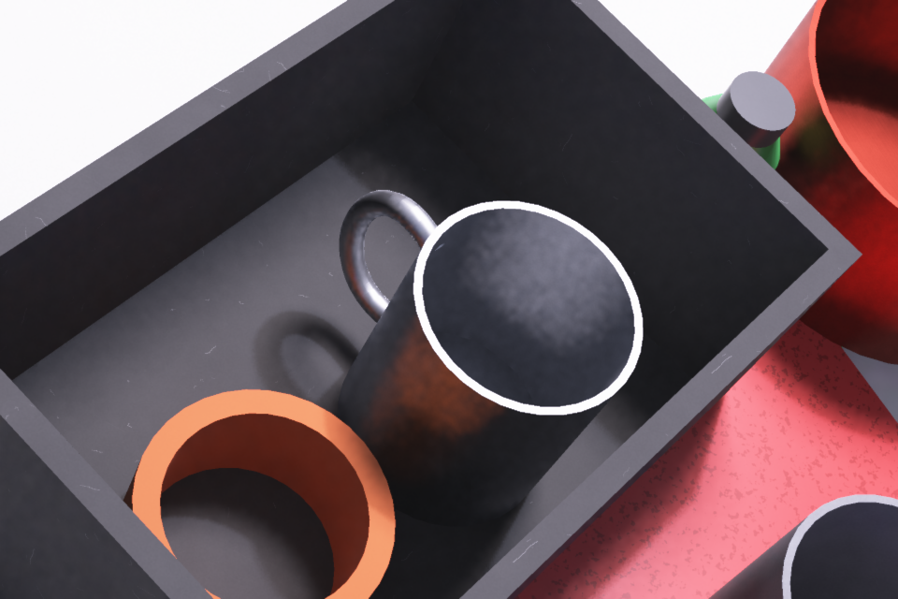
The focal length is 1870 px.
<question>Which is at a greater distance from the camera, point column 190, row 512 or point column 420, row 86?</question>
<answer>point column 420, row 86</answer>
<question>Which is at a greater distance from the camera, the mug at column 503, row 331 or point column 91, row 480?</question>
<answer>the mug at column 503, row 331</answer>
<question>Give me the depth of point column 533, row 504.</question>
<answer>around 75.4 centimeters</answer>
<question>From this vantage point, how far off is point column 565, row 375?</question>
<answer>around 74.5 centimeters</answer>
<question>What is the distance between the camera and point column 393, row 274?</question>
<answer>around 78.7 centimeters</answer>
